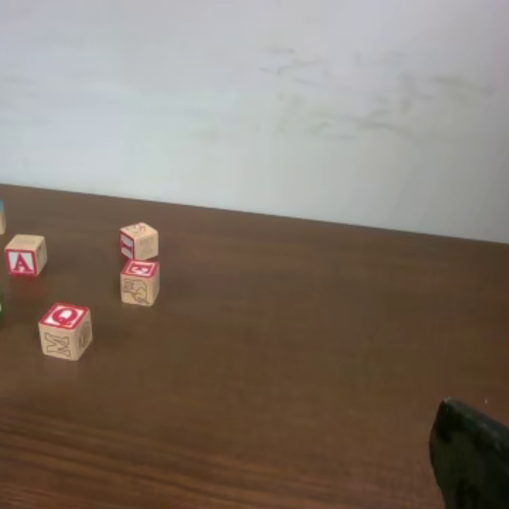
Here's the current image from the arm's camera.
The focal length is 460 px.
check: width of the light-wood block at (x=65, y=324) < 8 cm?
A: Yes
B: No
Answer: A: Yes
